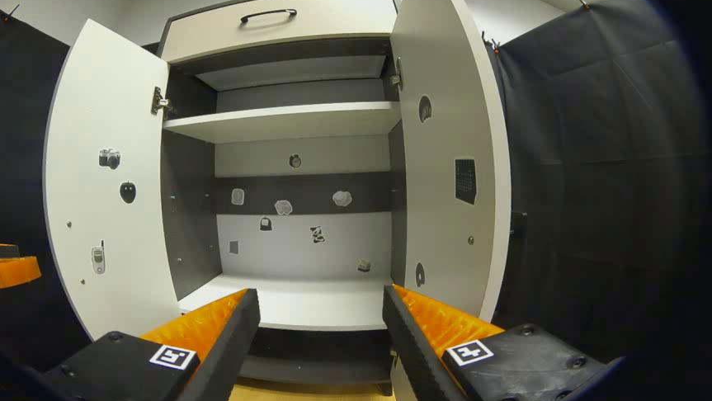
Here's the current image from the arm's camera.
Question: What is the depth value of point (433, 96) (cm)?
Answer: 24.0 centimeters

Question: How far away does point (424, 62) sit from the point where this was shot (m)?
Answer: 0.236 meters

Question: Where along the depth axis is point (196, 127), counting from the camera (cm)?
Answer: 39.7 centimeters

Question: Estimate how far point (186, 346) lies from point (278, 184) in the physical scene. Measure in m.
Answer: 0.568 meters

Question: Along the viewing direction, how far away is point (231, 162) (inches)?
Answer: 22.9 inches

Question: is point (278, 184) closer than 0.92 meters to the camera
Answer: yes

